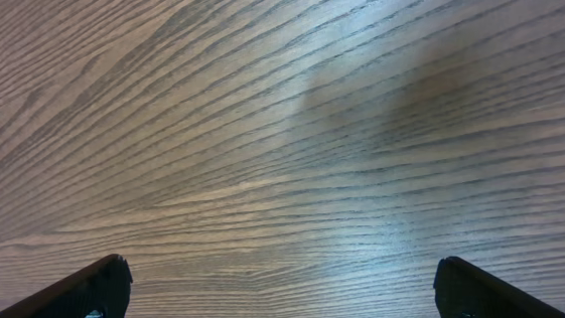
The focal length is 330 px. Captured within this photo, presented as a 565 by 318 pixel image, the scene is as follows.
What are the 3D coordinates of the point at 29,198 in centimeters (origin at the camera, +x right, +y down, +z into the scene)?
(-24.7, 3.9, 31.7)

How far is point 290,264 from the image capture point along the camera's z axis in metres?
0.24

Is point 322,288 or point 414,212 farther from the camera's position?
point 322,288

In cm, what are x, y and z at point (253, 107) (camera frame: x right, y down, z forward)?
(-1.9, -3.3, 20.8)

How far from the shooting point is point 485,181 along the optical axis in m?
0.18

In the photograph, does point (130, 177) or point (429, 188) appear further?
point (130, 177)

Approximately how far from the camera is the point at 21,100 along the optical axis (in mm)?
271

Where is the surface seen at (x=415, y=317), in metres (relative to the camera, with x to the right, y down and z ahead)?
(0.093, 0.111, 0.228)

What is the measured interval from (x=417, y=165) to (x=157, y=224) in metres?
0.21

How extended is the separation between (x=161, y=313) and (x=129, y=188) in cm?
13.4

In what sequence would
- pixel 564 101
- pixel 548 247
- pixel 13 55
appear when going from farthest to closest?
1. pixel 13 55
2. pixel 548 247
3. pixel 564 101

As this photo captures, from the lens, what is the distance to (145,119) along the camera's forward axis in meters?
0.24

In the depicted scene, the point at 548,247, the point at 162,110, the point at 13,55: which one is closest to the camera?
the point at 548,247

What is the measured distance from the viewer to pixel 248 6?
0.611 feet

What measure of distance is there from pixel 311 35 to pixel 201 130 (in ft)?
0.32

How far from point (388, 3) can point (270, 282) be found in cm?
20.9

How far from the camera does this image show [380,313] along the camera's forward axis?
0.24m

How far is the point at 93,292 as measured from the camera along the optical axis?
77 mm

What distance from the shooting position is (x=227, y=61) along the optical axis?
0.665 feet

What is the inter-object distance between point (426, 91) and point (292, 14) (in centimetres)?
8.4

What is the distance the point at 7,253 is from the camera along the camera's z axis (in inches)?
14.38

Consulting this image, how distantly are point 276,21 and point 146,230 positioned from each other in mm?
205
